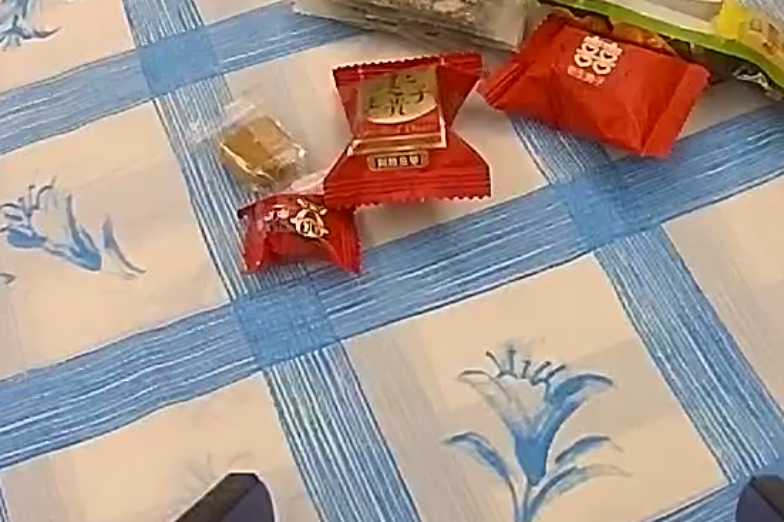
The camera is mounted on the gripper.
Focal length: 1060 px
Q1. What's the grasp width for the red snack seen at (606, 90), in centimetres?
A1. 3.5 cm

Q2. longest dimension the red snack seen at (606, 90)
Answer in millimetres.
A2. 63 mm

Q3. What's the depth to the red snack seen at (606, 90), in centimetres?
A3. 35.3 cm

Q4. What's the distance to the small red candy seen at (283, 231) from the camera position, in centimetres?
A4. 32.1 cm

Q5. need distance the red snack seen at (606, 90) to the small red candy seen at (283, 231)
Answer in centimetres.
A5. 11.7 cm

